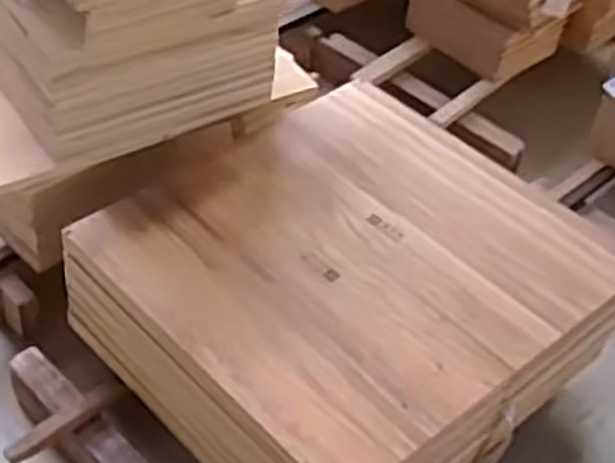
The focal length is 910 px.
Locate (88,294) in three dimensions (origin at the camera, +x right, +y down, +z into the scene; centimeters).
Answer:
(-36.2, 10.4, 147.7)

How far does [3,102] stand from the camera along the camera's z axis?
5.461 ft

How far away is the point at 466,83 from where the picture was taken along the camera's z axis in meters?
2.32

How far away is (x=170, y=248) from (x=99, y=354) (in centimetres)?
26.4

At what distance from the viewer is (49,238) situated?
1.63 m

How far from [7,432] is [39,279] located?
29.4 centimetres

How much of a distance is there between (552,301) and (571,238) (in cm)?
12.7

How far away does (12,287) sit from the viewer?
1.71 m

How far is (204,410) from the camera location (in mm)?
1357

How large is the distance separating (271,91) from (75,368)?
638 mm

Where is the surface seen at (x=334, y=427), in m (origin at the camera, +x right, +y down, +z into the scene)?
(0.036, 0.269, 1.254)

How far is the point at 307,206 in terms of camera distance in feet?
5.12

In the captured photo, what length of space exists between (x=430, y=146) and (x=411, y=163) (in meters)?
0.06

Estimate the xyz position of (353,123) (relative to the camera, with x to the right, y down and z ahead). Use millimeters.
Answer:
(79, -194, 1715)

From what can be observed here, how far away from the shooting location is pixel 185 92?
1614 millimetres

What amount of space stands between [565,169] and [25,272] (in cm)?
121.4

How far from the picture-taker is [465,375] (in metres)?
1.35

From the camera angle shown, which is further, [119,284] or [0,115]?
[0,115]

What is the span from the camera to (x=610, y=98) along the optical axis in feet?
6.70
